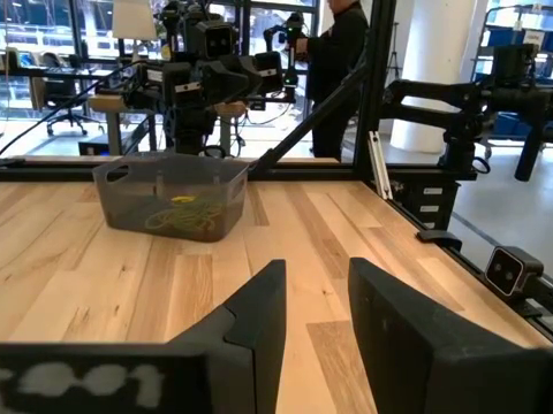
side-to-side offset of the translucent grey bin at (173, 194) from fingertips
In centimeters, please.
16.0 centimeters to the left
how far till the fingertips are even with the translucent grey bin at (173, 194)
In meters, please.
about 0.369 meters
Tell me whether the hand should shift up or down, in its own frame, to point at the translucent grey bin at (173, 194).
down
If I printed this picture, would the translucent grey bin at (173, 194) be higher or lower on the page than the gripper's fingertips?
higher
